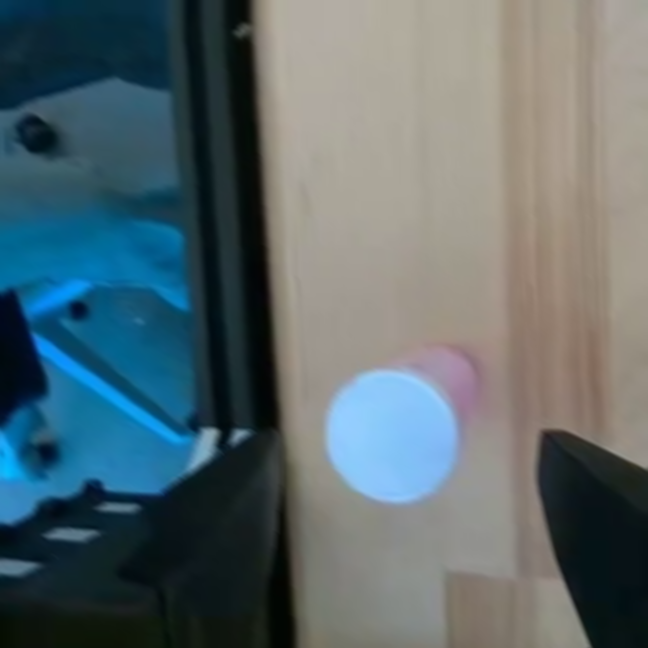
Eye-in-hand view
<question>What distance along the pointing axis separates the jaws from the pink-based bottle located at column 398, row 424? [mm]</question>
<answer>12</answer>
